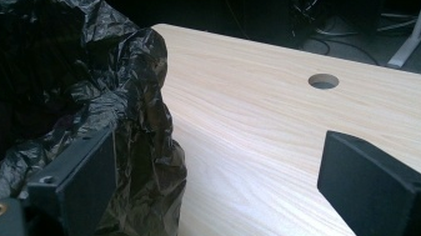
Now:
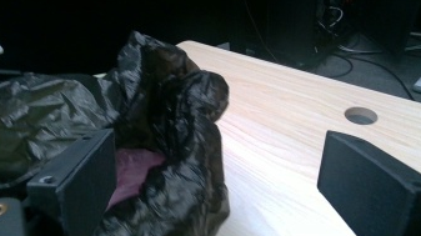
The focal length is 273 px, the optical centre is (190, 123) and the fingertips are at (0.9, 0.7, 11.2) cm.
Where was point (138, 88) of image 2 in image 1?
[87, 40]
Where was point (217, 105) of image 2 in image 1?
[158, 58]
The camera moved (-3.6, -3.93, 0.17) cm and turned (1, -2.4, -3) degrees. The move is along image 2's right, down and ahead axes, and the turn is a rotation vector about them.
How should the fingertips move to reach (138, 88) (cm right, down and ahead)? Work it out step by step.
Same point in image 1: (87, 40)
Lens distortion: small
With the camera's turn undone = (87, 40) rotated by (-1, 2.4, 3) degrees = (105, 41)
Shift in y = 41 − 88 = -47 px
Pixels from centre = 41 − 123 = -82 px
Depth = (focal length × move down − pixels from centre × move ahead) / shift = (273 × (-3.93) − (-82) × 0.17) / (-47) = (-1072.89 − (-13.94)) / (-47) = -1058.95 / (-47) = 22.5 cm
Right of the camera = (x − centre x) × depth / focal length = (138 − 190) × 22.5 / 273 = -4.3 cm
Down from the camera = (y − centre y) × depth / focal length = (88 − 123) × 22.5 / 273 = -2.9 cm
From the fingertips = (right, down, depth) − fingertips = (-4.3, -2.9, 22.5) − (0.9, 0.7, 11.2) = (-5.2, -3.6, 11.3) cm
Between the fingers? no
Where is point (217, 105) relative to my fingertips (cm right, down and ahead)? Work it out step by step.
Same point in image 1: (158, 58)
Lens distortion: small
With the camera's turn undone = (158, 58) rotated by (-1, 2.4, 3) degrees = (173, 62)
Shift in x = 173 − 217 = -44 px
Pixels from centre = 173 − 190 = -17 px
Depth = (focal length × move right − pixels from centre × move ahead) / shift = (273 × (-3.6) − (-17) × 0.17) / (-44) = (-982.8 − (-2.89)) / (-44) = -979.91 / (-44) = 22.3 cm
Right of the camera = (x − centre x) × depth / focal length = (217 − 190) × 22.3 / 273 = 2.2 cm
Down from the camera = (y − centre y) × depth / focal length = (105 − 123) × 22.3 / 273 = -1.5 cm
From the fingertips = (right, down, depth) − fingertips = (2.2, -1.5, 22.3) − (0.9, 0.7, 11.2) = (1.3, -2.2, 11.1) cm
Between the fingers? no
